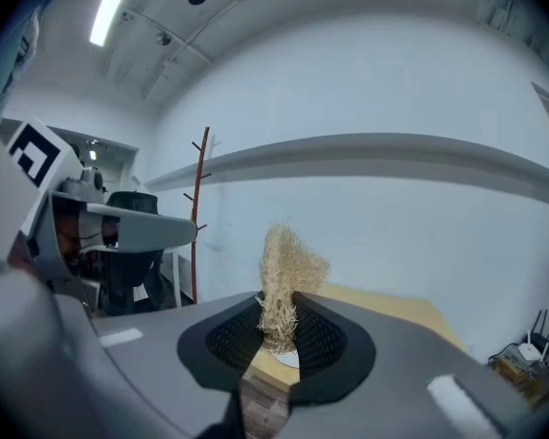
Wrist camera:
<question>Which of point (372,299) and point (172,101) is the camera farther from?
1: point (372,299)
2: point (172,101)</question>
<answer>2: point (172,101)</answer>
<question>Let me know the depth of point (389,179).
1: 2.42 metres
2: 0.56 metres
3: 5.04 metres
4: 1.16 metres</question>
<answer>2: 0.56 metres</answer>
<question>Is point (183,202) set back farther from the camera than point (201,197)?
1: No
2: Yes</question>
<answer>2: Yes</answer>
